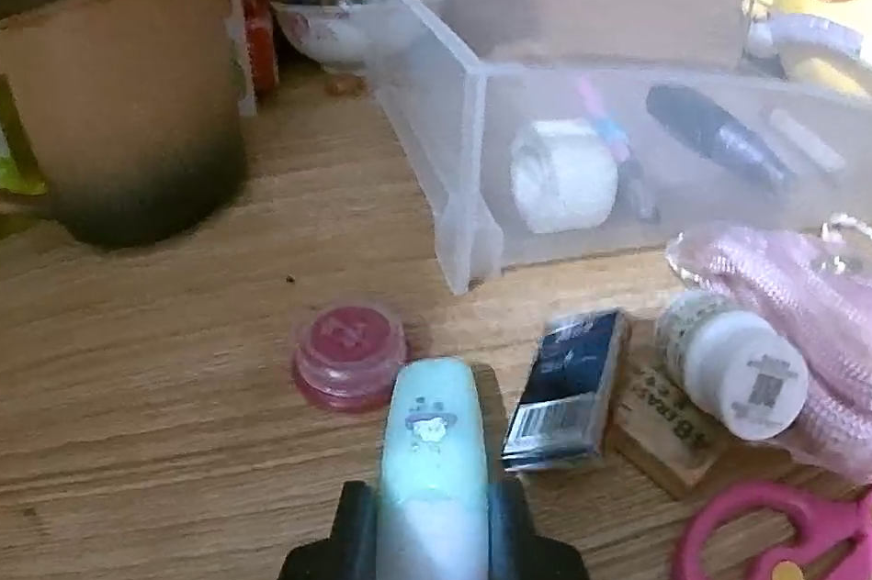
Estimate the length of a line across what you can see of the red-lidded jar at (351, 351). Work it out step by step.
Actual span ~ 3.2 cm
Edges: (323, 407), (374, 308)
Span in pixels = sqrt((374 - 323)**2 + (407 - 308)**2) = 111 px
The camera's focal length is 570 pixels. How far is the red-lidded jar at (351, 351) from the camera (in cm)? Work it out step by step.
Distance = focal length * actual span / span in pixels = 570 * 3.2 / 111 = 16.4 cm
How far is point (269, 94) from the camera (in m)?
0.277
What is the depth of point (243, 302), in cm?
18.2
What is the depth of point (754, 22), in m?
0.288
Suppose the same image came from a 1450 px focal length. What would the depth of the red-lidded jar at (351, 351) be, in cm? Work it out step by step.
Distance = focal length * actual span / span in pixels = 1450 * 3.2 / 111 = 41.8 cm
